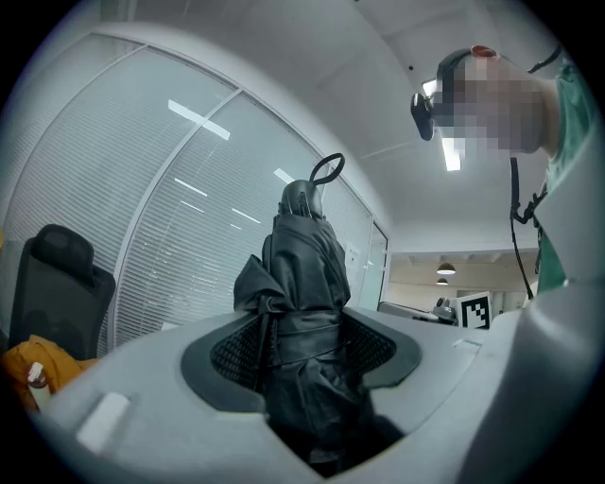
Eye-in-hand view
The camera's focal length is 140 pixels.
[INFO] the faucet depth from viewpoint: not in view
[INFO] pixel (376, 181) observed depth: 237 cm
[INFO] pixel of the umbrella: (304, 283)
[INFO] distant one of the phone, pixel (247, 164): not found
